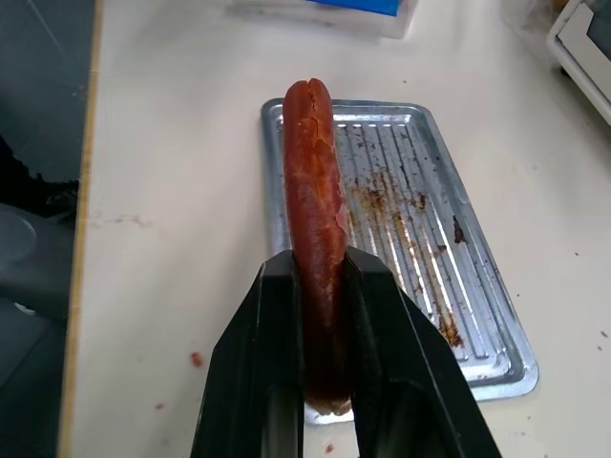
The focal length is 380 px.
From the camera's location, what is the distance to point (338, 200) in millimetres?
93

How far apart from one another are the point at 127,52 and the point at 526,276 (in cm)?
34.9

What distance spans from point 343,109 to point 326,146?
7.85 inches

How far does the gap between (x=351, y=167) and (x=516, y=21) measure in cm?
27.0

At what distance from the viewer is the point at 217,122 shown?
0.926 feet

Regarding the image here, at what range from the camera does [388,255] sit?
0.235 metres

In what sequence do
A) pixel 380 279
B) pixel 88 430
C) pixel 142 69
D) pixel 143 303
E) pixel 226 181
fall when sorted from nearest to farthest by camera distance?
pixel 380 279 → pixel 88 430 → pixel 143 303 → pixel 226 181 → pixel 142 69

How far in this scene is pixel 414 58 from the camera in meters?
0.335

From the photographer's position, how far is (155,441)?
0.183 meters

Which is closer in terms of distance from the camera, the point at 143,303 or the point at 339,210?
the point at 339,210

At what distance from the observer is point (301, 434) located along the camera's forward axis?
2.59 inches

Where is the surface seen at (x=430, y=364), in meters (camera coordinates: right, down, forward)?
(0.021, 0.021, 0.060)

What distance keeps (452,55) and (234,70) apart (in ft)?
0.651

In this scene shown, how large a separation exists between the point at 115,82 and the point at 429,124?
24.9 centimetres

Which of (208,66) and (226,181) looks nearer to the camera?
(226,181)

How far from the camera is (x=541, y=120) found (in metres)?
0.304

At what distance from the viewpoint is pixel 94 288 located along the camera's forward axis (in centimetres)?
21.5

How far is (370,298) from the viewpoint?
6.9 centimetres

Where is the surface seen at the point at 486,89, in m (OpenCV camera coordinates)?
(0.162, -0.123, 0.320)

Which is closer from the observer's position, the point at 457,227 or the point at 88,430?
the point at 88,430

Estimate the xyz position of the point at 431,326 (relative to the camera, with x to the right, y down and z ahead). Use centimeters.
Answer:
(2.4, 1.7, 6.7)

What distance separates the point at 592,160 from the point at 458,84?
119 millimetres

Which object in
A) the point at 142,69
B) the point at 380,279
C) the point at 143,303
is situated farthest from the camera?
the point at 142,69
